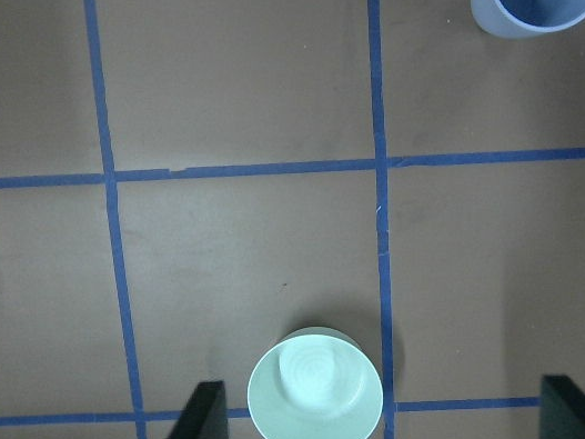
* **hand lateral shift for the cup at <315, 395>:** left by 39 millimeters
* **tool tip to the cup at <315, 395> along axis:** 323 millimeters
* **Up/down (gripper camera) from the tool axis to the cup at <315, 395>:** down
